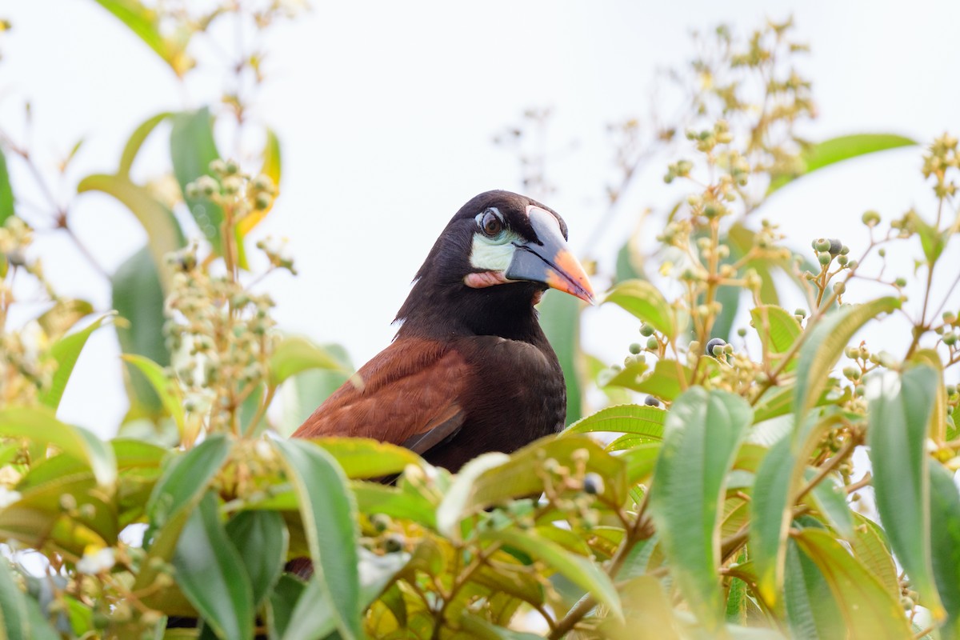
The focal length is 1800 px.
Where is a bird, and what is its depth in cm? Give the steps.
Pixel: (469, 342)
Endpoints: (402, 443), (552, 210)
Size in pixels = sqrt((552 - 402)**2 + (443 - 210)**2) = 277 px
Physical size ~ 14.0 cm
Distance = focal length * physical size / size in pixels = 1800 * 14.0 / 277 = 91.0 cm
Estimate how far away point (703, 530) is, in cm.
56.8
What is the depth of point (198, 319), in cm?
60.1
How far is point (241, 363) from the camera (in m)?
0.595
